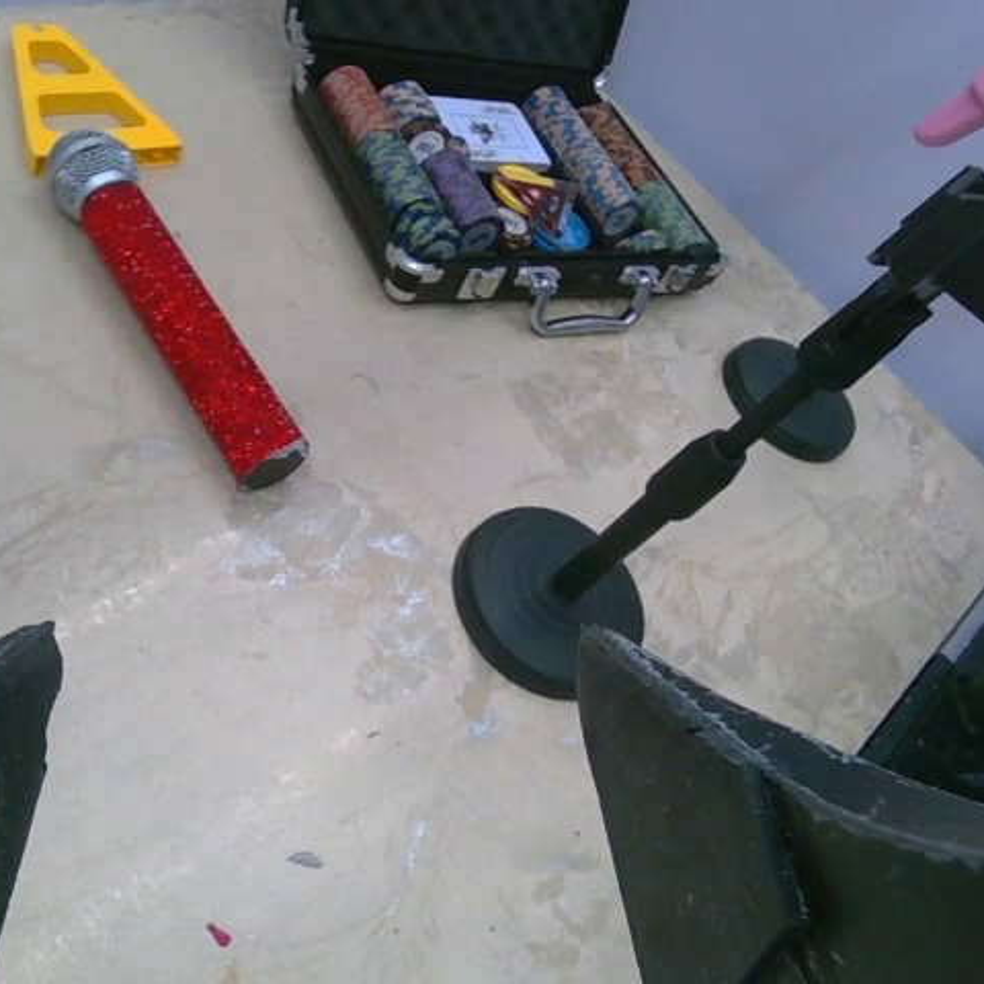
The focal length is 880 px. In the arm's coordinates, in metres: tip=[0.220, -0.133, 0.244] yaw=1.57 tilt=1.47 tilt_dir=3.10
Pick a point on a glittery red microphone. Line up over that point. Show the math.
Glittery red microphone: at (93, 169)
Spot straight below the gripper: (132, 912)
Gap right in the picture: about -0.080 m
Gap up in the picture: about 0.356 m
Picture right, in the arm's axes = (cos(yaw), sin(yaw)) = (cos(1.57), sin(1.57)) = (0.001, 1.000)
Picture up, in the arm's axes = (-sin(yaw), cos(yaw)) = (-1.000, 0.001)
Move = gap right * picture right + gap up * picture up = -0.080 * (0.001, 1.000) + 0.356 * (-1.000, 0.001) = (-0.356, -0.080) m
Goal = tip + move = (0.220, -0.133) + (-0.356, -0.080) = (-0.136, -0.213) m
Distance to move = sqrt((-0.356)^2 + (-0.080)^2) = 0.365 m
Lined up before the move (within 0.02 m)? 0.365 >= 0.02, so no
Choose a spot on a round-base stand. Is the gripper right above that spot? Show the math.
Round-base stand: at (521, 620)
Spot straight below the gripper: (132, 912)
Gap right in the picture: about 0.172 m
Gap up in the picture: about 0.145 m
Picture right, in the arm's axes = (cos(yaw), sin(yaw)) = (cos(1.57), sin(1.57)) = (0.001, 1.000)
Picture up, in the arm's axes = (-sin(yaw), cos(yaw)) = (-1.000, 0.001)
Move = gap right * picture right + gap up * picture up = 0.172 * (0.001, 1.000) + 0.145 * (-1.000, 0.001) = (-0.145, 0.172) m
Goal = tip + move = (0.220, -0.133) + (-0.145, 0.172) = (0.075, 0.039) m
Distance to move = sqrt((-0.145)^2 + 0.172^2) = 0.225 m
Lined up (within 0.02 m)? 0.225 >= 0.02, so no
